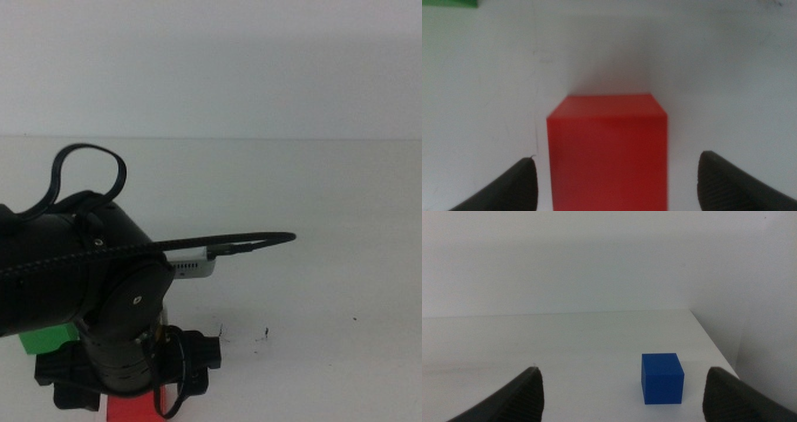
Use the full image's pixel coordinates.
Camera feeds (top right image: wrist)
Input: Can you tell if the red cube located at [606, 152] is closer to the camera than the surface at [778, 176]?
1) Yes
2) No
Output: 1
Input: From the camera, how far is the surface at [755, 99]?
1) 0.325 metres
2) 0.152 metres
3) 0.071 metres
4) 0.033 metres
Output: 2
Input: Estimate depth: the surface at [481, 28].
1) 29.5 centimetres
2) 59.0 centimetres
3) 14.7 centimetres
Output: 3
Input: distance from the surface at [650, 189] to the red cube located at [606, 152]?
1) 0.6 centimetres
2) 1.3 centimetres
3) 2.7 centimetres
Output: 3
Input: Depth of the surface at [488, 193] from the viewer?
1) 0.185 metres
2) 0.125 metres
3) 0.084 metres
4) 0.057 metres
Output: 3
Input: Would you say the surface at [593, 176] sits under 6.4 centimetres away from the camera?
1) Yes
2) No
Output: 2
